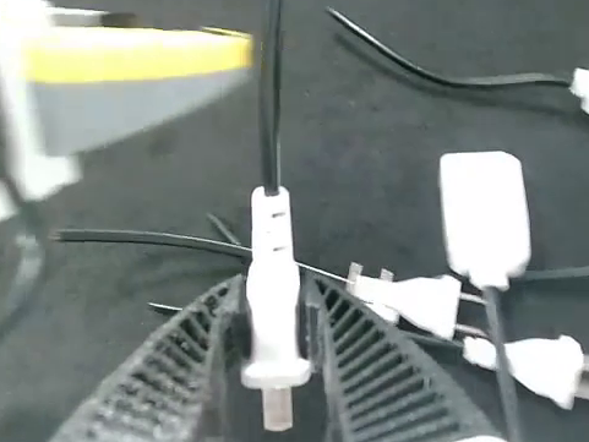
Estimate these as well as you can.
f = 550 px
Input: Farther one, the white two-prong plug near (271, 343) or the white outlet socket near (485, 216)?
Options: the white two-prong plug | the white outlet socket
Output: the white outlet socket
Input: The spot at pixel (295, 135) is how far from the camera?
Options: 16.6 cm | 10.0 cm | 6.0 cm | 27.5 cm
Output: 27.5 cm
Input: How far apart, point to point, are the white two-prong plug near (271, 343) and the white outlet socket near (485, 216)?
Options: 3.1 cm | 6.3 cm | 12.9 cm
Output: 12.9 cm
